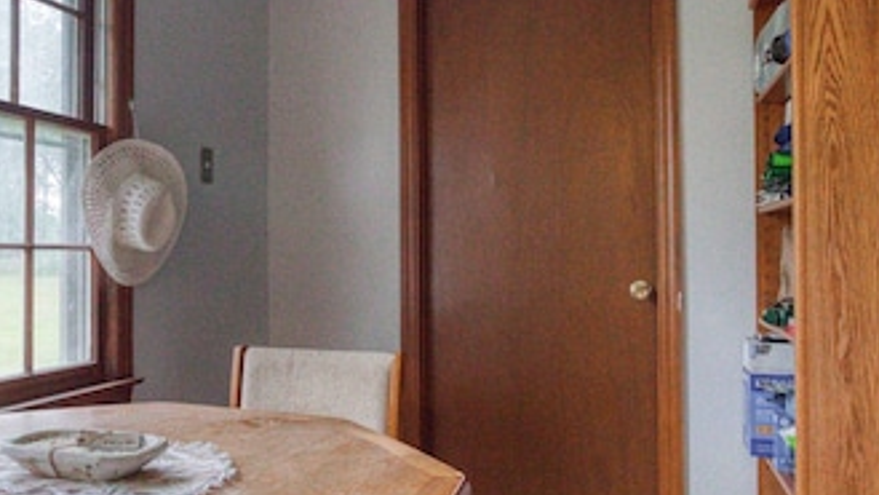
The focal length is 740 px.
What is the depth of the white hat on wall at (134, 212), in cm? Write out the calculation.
Edge pixels: (134, 138), (134, 287)
Physical span ≈ 39.1 cm
Span in the image = 287 − 138 = 149 px
Distance = focal length × physical span / span in the image = 740 × 39.1 / 149 = 194.2 cm
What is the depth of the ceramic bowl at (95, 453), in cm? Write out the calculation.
Edge pixels: (1, 449), (166, 449)
Physical span ≈ 24.8 cm
Span in the image = 166 − 1 = 165 px
Distance = focal length × physical span / span in the image = 740 × 24.8 / 165 = 111.2 cm
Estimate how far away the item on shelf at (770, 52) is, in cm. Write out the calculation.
Edge pixels: (790, 0), (756, 93)
Physical span ≈ 27.7 cm
Span in the image = √((790 − 756)² + (93 − 0)²) = 99 px
Distance = focal length × physical span / span in the image = 740 × 27.7 / 99 = 207.1 cm
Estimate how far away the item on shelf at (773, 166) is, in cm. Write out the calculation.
Edge pixels: (783, 121), (781, 201)
Physical span ≈ 22.1 cm
Span in the image = √((783 − 781)² + (201 − 121)²) = 80 px
Distance = focal length × physical span / span in the image = 740 × 22.1 / 80 = 204.4 cm
